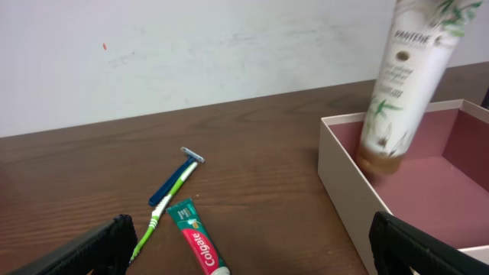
Current distance from fingertips to the toothpaste tube at (182, 212)? Answer in centimetres.
Answer: 24.0 centimetres
Current distance from fingertips to the green toothbrush? Answer in centimetres.
Answer: 26.0 centimetres
